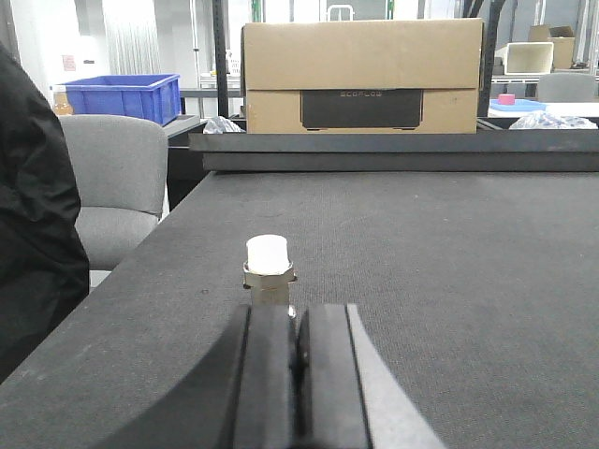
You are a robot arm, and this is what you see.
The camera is 0.24 metres above the table.
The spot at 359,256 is 0.00 metres above the table.
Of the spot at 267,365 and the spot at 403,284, the spot at 403,284 is lower.
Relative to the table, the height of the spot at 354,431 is 0.18 metres.
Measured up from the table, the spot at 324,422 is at 0.18 metres.
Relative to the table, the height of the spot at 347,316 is 0.18 metres.
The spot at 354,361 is 0.18 metres above the table.
